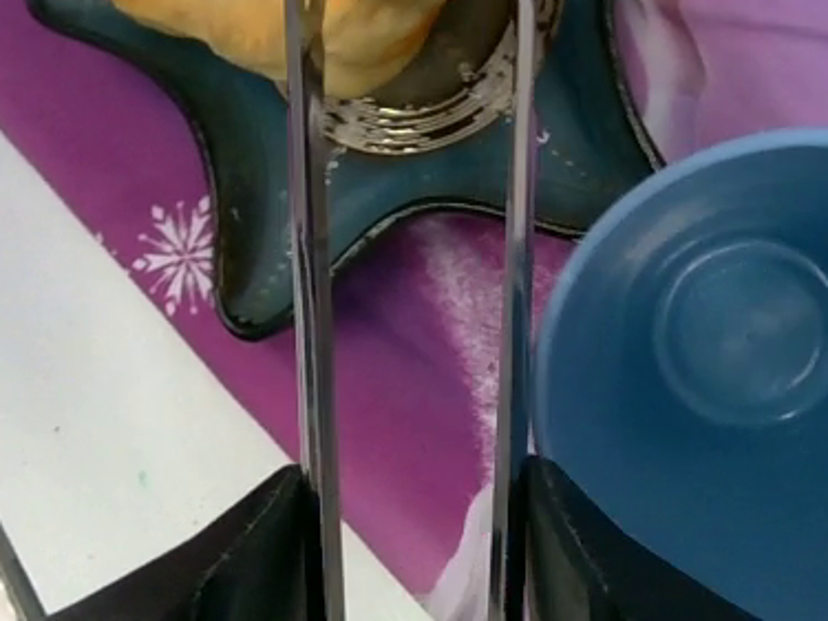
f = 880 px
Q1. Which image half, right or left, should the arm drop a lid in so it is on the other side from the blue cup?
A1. left

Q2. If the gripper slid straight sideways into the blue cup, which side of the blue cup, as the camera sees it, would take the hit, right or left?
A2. left

